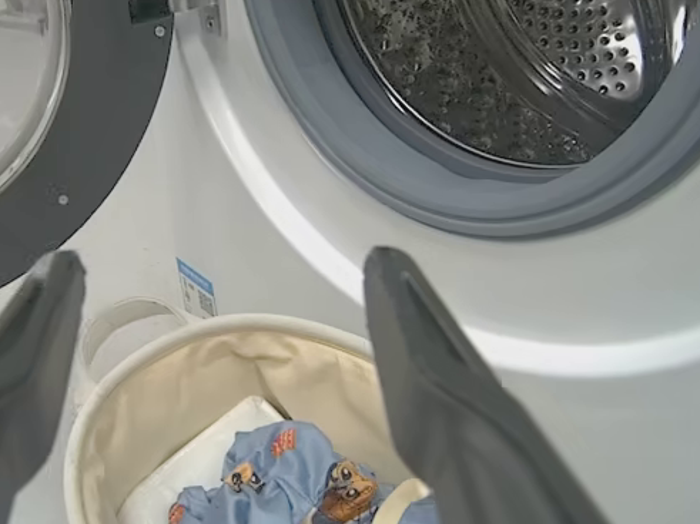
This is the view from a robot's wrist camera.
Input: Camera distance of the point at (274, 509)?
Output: 41.2cm
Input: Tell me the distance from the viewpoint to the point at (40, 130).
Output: 47.7cm
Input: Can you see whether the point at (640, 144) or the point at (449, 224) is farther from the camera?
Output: The point at (449, 224)
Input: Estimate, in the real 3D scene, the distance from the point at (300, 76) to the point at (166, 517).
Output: 33.5cm
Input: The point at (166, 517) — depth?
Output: 51.4cm
